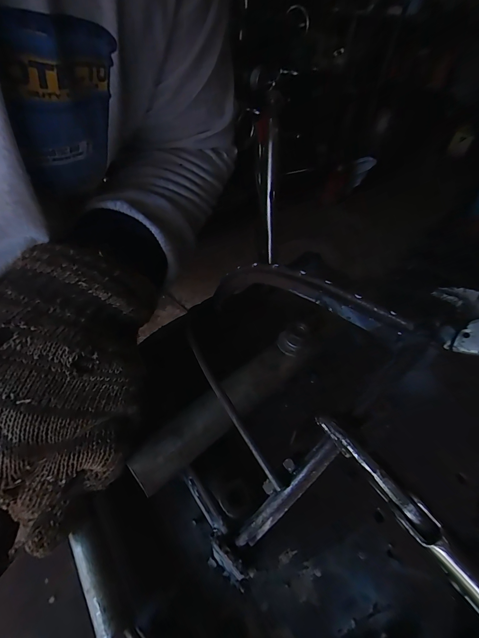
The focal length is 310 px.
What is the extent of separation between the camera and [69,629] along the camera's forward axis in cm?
16.8

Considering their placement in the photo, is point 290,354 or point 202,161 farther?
point 202,161

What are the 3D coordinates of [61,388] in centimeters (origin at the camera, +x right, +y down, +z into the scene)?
(-9.4, 3.7, 16.3)

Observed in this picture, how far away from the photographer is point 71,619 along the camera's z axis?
0.171 metres

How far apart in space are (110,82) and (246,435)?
8.21 inches

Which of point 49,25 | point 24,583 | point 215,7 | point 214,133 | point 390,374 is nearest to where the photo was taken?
point 49,25

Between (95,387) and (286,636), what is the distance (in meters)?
0.178

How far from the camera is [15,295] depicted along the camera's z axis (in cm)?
17.1

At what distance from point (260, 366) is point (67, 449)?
138mm

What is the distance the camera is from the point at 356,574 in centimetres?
19.8

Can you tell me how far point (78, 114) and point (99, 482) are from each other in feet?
0.684

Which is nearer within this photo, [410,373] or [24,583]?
[24,583]

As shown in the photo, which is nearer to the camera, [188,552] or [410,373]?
[188,552]

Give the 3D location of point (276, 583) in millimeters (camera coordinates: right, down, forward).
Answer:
(23, 164, 191)

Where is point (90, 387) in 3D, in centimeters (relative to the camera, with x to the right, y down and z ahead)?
(-8.2, 3.8, 17.0)

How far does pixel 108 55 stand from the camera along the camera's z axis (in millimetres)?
160

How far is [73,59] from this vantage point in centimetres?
15.1

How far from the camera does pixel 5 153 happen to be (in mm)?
147

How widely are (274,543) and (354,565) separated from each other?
53mm

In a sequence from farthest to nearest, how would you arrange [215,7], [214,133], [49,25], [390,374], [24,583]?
[390,374]
[214,133]
[215,7]
[24,583]
[49,25]

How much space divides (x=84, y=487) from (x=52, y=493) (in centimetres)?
1.6

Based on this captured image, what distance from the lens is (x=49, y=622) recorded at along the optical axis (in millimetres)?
170

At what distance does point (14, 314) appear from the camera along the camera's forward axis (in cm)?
16.6
